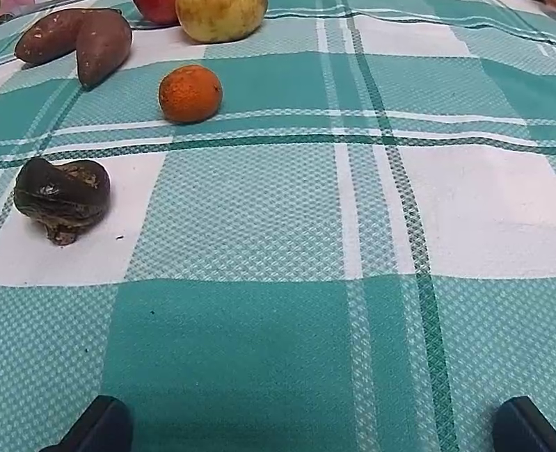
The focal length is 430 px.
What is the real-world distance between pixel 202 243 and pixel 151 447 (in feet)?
0.24

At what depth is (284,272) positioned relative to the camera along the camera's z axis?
0.14 metres

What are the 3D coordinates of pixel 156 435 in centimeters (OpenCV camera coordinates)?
(-3.4, 5.6, 10.3)

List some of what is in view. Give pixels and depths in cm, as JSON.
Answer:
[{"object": "dark lumpy fruit", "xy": [62, 198], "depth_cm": 14.1}, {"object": "teal checked cloth", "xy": [374, 343], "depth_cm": 11.9}, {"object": "yellow apple", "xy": [223, 3], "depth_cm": 25.2}, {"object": "small orange fruit", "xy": [191, 94], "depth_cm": 19.6}]

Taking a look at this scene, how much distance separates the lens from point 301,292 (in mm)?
133

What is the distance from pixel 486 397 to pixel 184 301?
0.317ft

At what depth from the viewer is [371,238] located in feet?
0.48

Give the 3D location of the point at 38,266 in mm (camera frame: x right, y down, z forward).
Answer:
(-94, 13, 148)

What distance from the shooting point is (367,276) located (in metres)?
0.14

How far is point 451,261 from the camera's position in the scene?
13.8 centimetres

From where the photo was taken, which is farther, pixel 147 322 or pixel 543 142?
pixel 543 142

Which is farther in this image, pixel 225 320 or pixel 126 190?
pixel 126 190

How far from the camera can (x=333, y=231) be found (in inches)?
5.92

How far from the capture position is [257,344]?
0.12 meters

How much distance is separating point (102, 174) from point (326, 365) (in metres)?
0.11

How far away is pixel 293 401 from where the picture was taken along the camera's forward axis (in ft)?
0.35

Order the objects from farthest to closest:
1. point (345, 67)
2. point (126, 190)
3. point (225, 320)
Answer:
point (345, 67)
point (126, 190)
point (225, 320)

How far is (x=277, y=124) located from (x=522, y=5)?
1.259 ft
